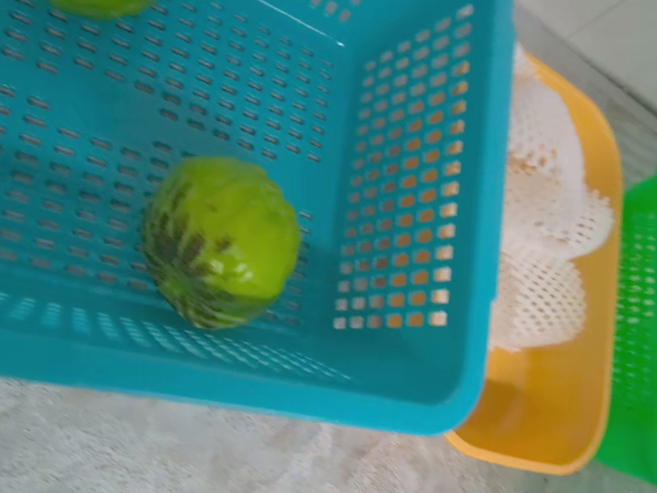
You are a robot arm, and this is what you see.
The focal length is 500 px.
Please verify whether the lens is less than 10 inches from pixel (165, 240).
yes
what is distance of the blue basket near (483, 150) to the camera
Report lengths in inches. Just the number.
10
